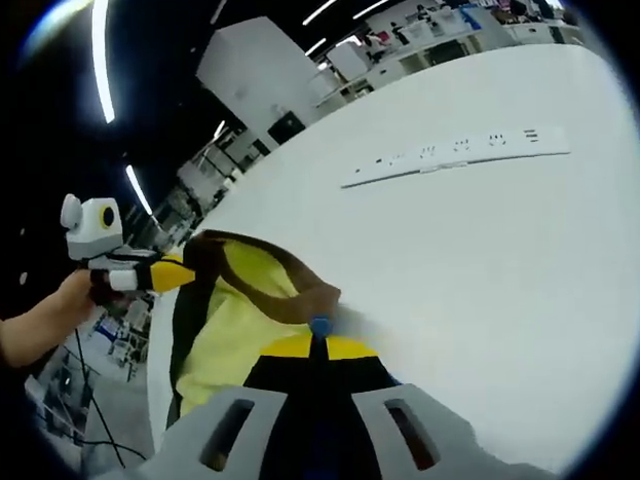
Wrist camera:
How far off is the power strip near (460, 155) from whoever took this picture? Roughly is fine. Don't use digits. seventeen centimetres
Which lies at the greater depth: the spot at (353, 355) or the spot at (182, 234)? the spot at (182, 234)
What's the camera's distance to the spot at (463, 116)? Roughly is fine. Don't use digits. twenty-one centimetres
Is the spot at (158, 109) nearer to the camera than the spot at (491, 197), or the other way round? the spot at (491, 197)
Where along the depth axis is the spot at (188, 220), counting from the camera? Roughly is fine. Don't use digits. five hundred six centimetres
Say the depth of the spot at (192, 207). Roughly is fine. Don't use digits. five hundred twenty centimetres
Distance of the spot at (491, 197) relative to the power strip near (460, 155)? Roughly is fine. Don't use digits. seven centimetres
